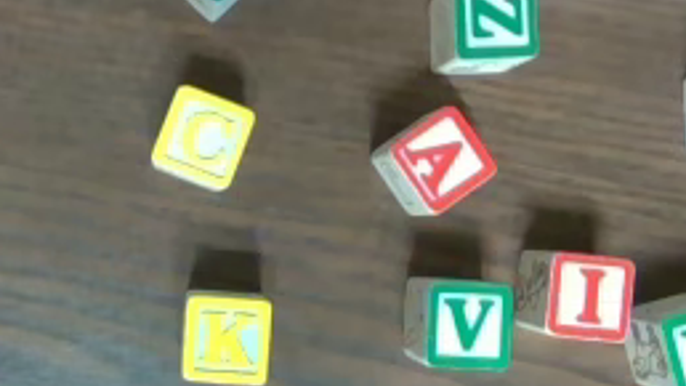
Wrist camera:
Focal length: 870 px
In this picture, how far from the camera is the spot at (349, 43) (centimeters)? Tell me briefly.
Looks like 34.8 centimetres.
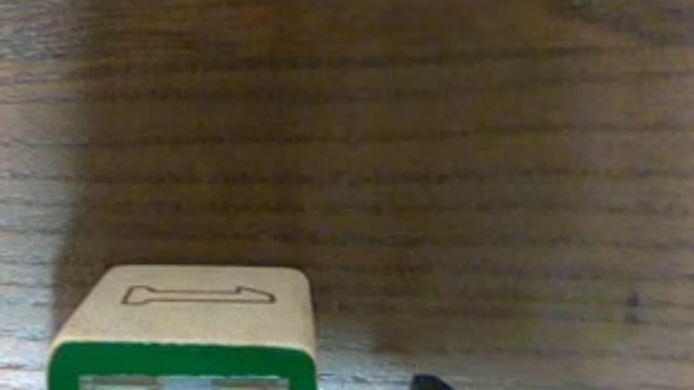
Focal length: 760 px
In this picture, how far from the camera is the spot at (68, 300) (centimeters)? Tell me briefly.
Looks like 10.7 centimetres.
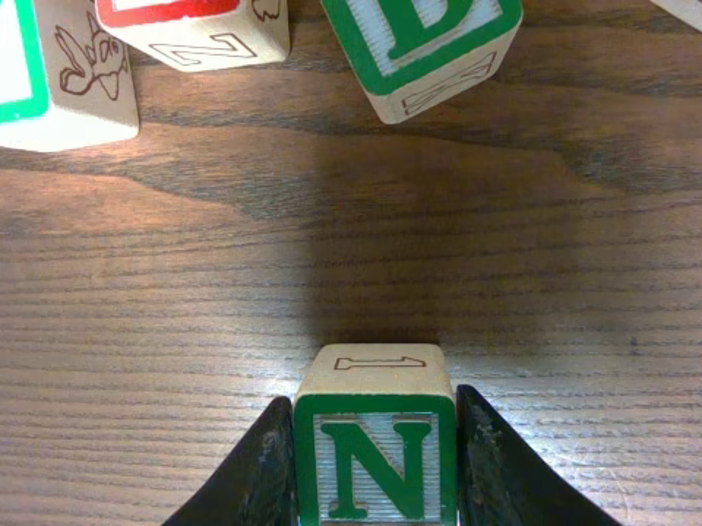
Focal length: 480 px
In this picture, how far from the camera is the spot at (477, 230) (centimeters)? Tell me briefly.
Looks like 11.3 centimetres.
